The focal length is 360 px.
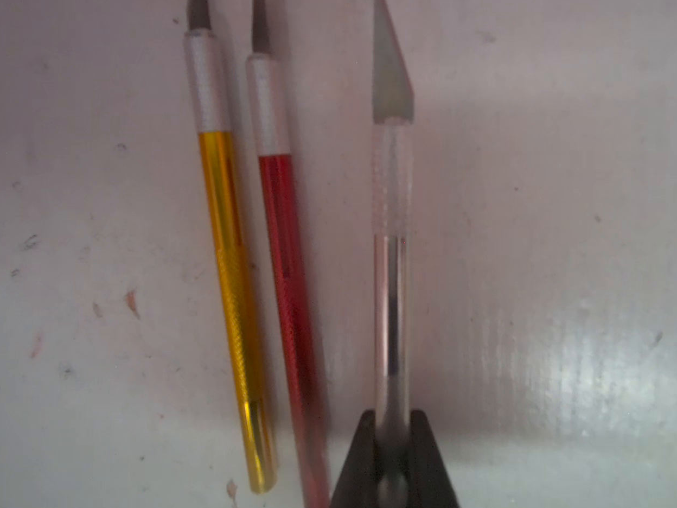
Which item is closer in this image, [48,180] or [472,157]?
[472,157]

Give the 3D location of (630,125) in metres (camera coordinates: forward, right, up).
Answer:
(0.068, 0.062, 0.026)

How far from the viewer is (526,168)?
0.250 ft

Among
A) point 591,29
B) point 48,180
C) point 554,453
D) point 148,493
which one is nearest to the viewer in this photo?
point 591,29

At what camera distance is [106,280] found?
11.6cm

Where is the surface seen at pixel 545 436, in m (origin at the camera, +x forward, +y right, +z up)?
(0.091, 0.054, -0.044)

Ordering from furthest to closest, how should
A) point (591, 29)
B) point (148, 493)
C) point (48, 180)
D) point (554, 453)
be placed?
point (148, 493) → point (48, 180) → point (554, 453) → point (591, 29)

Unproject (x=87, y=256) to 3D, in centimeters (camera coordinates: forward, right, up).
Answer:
(11.5, -7.0, 0.0)

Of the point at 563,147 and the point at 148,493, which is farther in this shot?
the point at 148,493

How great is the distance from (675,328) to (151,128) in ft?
0.447

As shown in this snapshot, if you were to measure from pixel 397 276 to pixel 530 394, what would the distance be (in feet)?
0.146

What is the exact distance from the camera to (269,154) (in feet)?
0.286

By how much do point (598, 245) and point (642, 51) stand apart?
0.127 feet

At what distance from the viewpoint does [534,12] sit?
6.8cm

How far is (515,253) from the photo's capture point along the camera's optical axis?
82 mm

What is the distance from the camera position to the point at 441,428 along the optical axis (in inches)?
3.89

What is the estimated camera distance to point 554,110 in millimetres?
72

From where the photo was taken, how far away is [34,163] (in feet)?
0.367

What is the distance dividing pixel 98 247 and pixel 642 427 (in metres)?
0.151

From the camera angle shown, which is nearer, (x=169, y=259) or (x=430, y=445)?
(x=430, y=445)

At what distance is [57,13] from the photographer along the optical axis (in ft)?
0.324

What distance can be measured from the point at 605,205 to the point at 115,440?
6.11 inches
